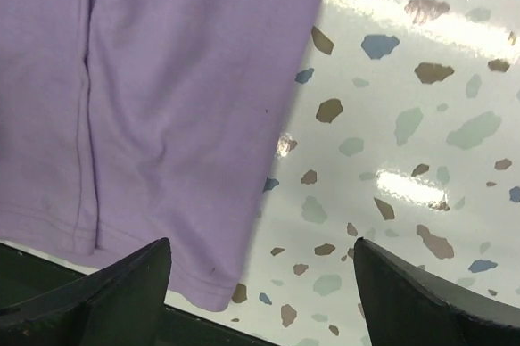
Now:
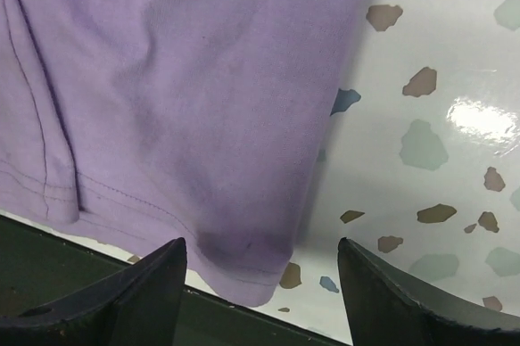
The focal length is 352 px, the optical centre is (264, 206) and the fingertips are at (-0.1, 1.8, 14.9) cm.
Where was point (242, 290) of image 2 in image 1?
[207, 299]
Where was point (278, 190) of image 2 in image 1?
[233, 234]
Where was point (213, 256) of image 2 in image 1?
[189, 278]
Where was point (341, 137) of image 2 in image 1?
[269, 204]
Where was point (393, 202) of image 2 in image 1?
[300, 242]
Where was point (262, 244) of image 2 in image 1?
[222, 268]
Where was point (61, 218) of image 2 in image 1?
[83, 251]
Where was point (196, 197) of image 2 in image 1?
[181, 238]
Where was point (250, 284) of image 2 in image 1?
[212, 295]
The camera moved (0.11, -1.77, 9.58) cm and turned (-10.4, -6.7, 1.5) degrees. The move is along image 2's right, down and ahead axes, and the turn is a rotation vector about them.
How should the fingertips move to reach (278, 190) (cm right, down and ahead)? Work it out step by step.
Match in image 1: (233, 234)
Lens distortion: small
Without the rotation = (233, 234) rotated by (10.4, 6.7, -1.5) degrees = (274, 170)
Parallax in y = 170 - 190 = -20 px
Pixels from centre = 170 - 206 = -36 px
Depth = (focal length * move down - pixels from centre * move ahead) / parallax = (352 * (-1.77) - (-36) * 9.58) / (-20) = (-623.04 - (-344.88)) / (-20) = -278.16 / (-20) = 13.9 cm
Right of the camera = (x - centre x) * depth / focal length = (278 - 264) * 13.9 / 352 = 0.6 cm
Down from the camera = (y - centre y) * depth / focal length = (190 - 206) * 13.9 / 352 = -0.6 cm
Offset = (right, down, depth) - fingertips = (0.6, -0.6, 13.9) - (-0.1, 1.8, 14.9) = (0.7, -2.4, -1.0) cm
If I closed now, would that point be between the fingertips? no
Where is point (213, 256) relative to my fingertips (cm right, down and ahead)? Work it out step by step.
Match in image 1: (189, 278)
Lens distortion: small
Without the rotation = (189, 278) rotated by (10.4, 6.7, -1.5) degrees = (233, 214)
Parallax in y = 214 - 256 = -42 px
Pixels from centre = 214 - 206 = 8 px
Depth = (focal length * move down - pixels from centre * move ahead) / parallax = (352 * (-1.77) - 8 * 9.58) / (-42) = (-623.04 - 76.64) / (-42) = -699.68 / (-42) = 16.7 cm
Right of the camera = (x - centre x) * depth / focal length = (213 - 264) * 16.7 / 352 = -2.4 cm
Down from the camera = (y - centre y) * depth / focal length = (256 - 206) * 16.7 / 352 = 2.4 cm
Offset = (right, down, depth) - fingertips = (-2.4, 2.4, 16.7) - (-0.1, 1.8, 14.9) = (-2.3, 0.6, 1.8) cm
If I closed now, would that point be between the fingertips? maybe
